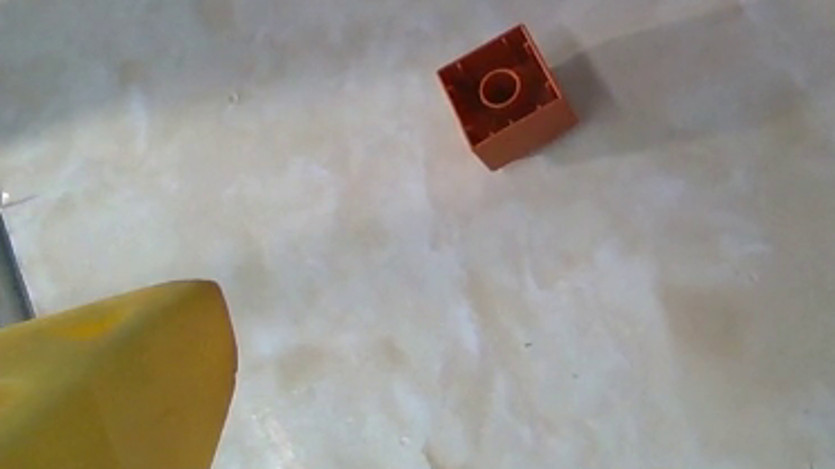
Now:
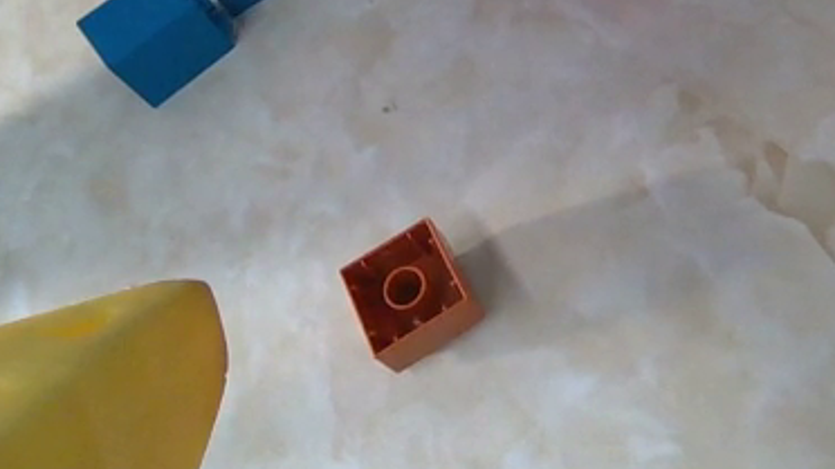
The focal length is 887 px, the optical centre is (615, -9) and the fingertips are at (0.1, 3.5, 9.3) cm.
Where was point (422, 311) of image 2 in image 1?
[517, 110]
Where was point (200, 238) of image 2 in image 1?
[301, 51]
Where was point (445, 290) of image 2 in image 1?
[539, 91]
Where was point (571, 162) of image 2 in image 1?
out of view
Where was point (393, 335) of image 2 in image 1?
[489, 130]
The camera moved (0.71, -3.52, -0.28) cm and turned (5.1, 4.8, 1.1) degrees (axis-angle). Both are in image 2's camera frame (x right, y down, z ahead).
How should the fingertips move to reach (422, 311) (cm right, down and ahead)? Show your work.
Same point in image 1: (517, 110)
Lens distortion: small
Without the rotation = (517, 110) rotated by (-5.1, -4.8, -1.1) degrees = (442, 196)
Parallax in y = 196 − 311 = -115 px
Pixels from centre = 196 − (-9) = 205 px
Depth = (focal length × move down − pixels from centre × move ahead) / parallax = (887 × (-3.52) − 205 × (-0.28)) / (-115) = (-3122.24 − (-57.4)) / (-115) = -3064.84 / (-115) = 26.7 cm
Right of the camera = (x − centre x) × depth / focal length = (422 − 615) × 26.7 / 887 = -5.8 cm
Down from the camera = (y − centre y) × depth / focal length = (311 − (-9)) × 26.7 / 887 = 9.6 cm
Offset = (right, down, depth) − fingertips = (-5.8, 9.6, 26.7) − (0.1, 3.5, 9.3) = (-5.9, 6.1, 17.4) cm
Between the fingers? no
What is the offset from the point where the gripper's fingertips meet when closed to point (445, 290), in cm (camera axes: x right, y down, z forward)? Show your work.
Same point in image 1: (539, 91)
Lens distortion: small
Without the rotation = (539, 91) rotated by (-5.1, -4.8, -1.1) degrees = (465, 176)
Parallax in y = 176 − 290 = -114 px
Pixels from centre = 176 − (-9) = 185 px
Depth = (focal length × move down − pixels from centre × move ahead) / parallax = (887 × (-3.52) − 185 × (-0.28)) / (-114) = (-3122.24 − (-51.8)) / (-114) = -3070.44 / (-114) = 26.9 cm
Right of the camera = (x − centre x) × depth / focal length = (445 − 615) × 26.9 / 887 = -5.2 cm
Down from the camera = (y − centre y) × depth / focal length = (290 − (-9)) × 26.9 / 887 = 9.1 cm
Offset = (right, down, depth) − fingertips = (-5.2, 9.1, 26.9) − (0.1, 3.5, 9.3) = (-5.3, 5.6, 17.6) cm
Between the fingers? no
